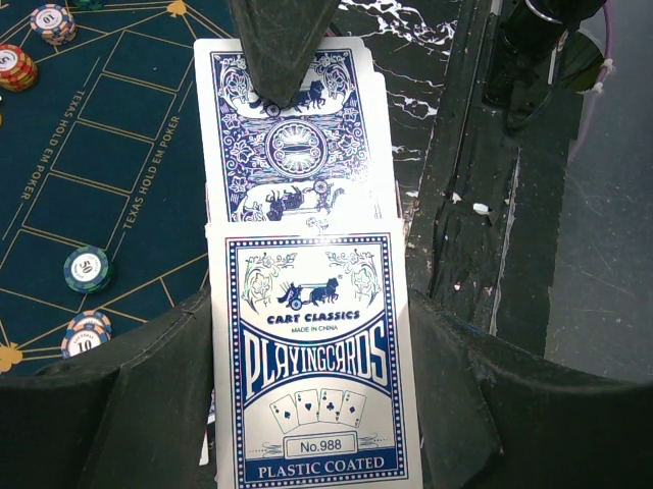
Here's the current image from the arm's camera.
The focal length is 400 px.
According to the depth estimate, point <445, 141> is 44.6 cm from the camera.
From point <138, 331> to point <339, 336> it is 5.0 cm.
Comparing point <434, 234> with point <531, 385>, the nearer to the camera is point <531, 385>.
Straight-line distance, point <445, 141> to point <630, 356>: 28.8 cm.
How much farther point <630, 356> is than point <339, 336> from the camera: 29.7 cm.
